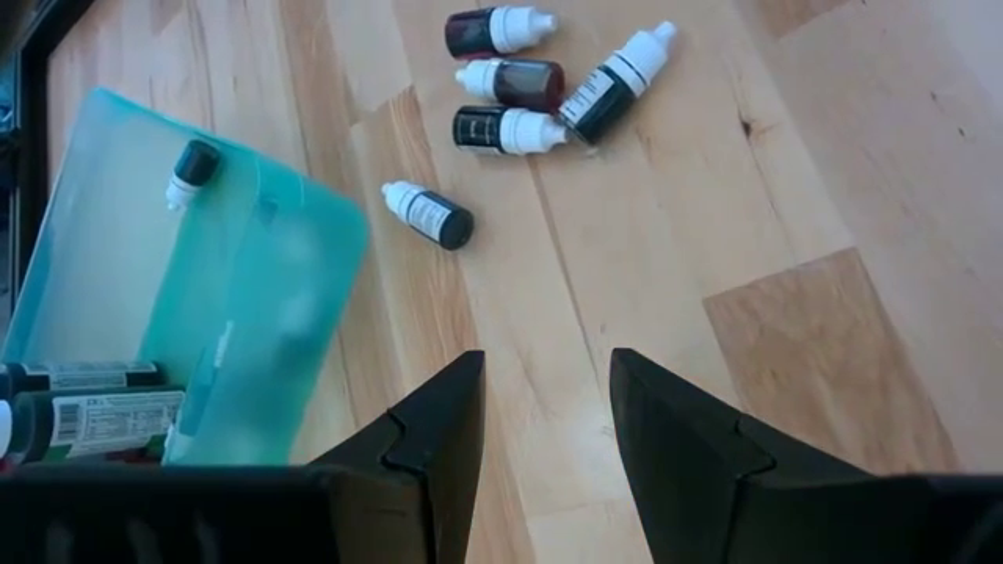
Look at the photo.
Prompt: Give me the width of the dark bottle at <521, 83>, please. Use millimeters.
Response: roughly 17 millimeters

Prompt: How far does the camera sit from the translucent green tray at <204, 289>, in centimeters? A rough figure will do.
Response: roughly 32 centimeters

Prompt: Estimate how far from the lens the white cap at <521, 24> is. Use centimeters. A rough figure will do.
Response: roughly 20 centimeters

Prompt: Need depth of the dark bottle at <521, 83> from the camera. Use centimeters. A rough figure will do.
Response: roughly 20 centimeters

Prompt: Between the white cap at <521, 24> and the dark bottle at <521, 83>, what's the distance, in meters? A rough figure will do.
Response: roughly 0.03 meters

